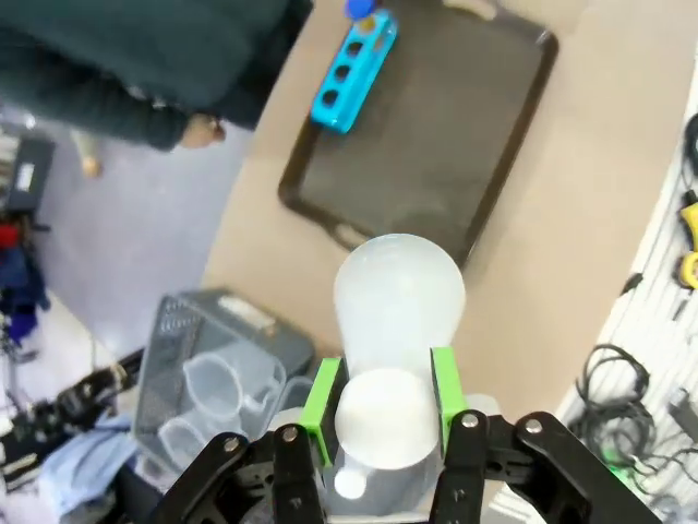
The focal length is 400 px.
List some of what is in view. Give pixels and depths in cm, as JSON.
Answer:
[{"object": "translucent white conical flask", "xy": [398, 297], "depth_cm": 19.0}]

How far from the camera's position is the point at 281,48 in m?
0.65

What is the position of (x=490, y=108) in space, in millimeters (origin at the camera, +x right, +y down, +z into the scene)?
(189, -218, 489)

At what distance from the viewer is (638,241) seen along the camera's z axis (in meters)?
0.45

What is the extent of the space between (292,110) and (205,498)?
57.6 cm

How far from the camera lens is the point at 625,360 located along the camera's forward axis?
1.905 ft

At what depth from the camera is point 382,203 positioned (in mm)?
545

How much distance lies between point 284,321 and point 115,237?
1803 mm

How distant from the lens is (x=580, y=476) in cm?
7.4

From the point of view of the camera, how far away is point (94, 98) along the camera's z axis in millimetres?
472

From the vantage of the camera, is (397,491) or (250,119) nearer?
(397,491)

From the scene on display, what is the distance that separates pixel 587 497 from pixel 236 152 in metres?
1.78

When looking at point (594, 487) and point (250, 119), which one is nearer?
point (594, 487)

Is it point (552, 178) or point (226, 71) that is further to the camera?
point (226, 71)

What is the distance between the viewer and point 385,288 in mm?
198

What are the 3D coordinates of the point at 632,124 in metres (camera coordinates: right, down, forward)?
(0.395, -0.202, 0.433)

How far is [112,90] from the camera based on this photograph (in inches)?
19.57

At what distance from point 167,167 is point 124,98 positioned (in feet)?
4.52
